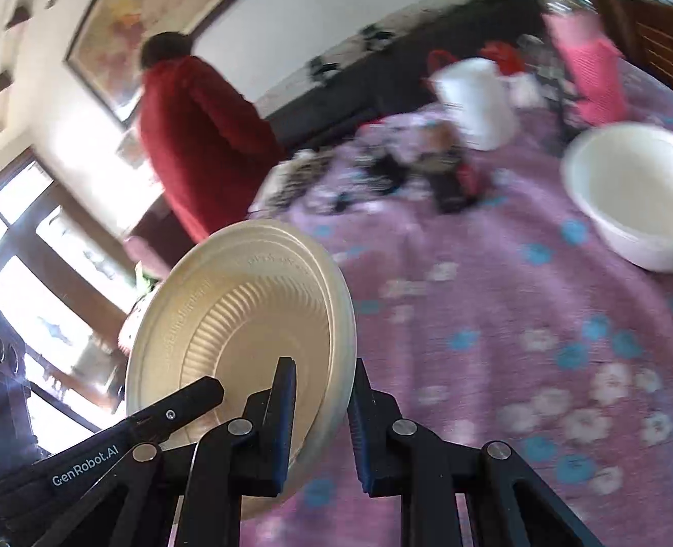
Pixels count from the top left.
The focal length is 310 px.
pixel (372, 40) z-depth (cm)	120.1
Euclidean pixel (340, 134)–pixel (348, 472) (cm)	150.5
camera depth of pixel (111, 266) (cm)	277.3
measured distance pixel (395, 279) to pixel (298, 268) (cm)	16.0
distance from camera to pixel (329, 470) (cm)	19.8
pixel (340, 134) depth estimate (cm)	144.8
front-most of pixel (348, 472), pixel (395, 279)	pixel (348, 472)
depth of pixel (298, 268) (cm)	15.8
